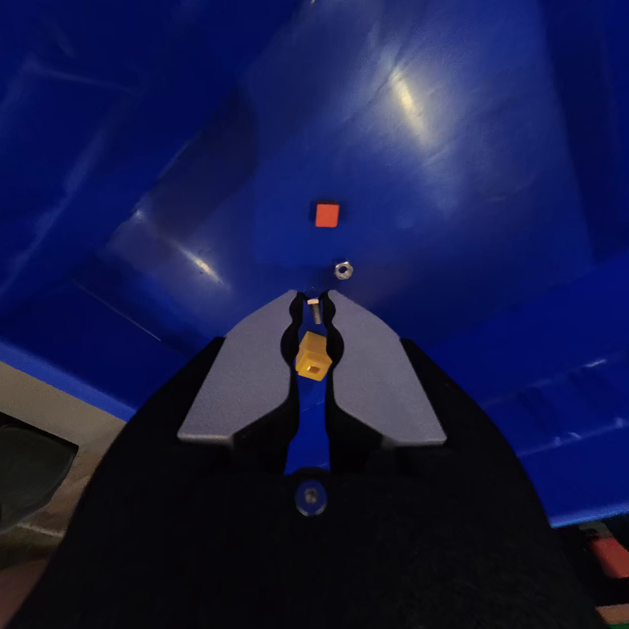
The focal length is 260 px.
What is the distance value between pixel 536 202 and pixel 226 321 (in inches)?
7.33

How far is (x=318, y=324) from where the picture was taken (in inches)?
6.42

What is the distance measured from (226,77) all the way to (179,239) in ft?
0.255

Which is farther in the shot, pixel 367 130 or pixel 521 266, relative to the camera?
pixel 521 266

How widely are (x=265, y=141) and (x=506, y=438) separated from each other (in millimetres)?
183

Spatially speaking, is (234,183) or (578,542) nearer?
(234,183)

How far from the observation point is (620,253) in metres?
0.146

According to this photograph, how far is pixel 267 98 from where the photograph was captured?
0.360 ft

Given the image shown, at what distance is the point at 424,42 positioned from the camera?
0.100m

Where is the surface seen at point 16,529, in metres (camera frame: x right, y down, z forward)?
(-2.742, 1.979, 2.429)

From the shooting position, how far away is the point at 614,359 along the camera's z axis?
0.123m

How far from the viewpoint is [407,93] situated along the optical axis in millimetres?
109

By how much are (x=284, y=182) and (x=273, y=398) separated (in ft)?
0.339

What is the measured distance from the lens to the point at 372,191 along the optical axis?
0.130 metres

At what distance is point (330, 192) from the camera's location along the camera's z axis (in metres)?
0.130

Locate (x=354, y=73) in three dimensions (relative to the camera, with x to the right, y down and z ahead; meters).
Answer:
(0.016, -0.096, 0.105)

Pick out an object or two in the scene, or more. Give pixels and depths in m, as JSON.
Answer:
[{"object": "yellow cube", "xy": [312, 355], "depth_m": 0.164}, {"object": "small bolt", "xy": [314, 311], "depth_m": 0.154}, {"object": "blue bin", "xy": [442, 170], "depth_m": 0.124}, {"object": "metal nut", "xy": [343, 270], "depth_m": 0.153}]

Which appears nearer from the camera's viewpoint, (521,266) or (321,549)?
(321,549)
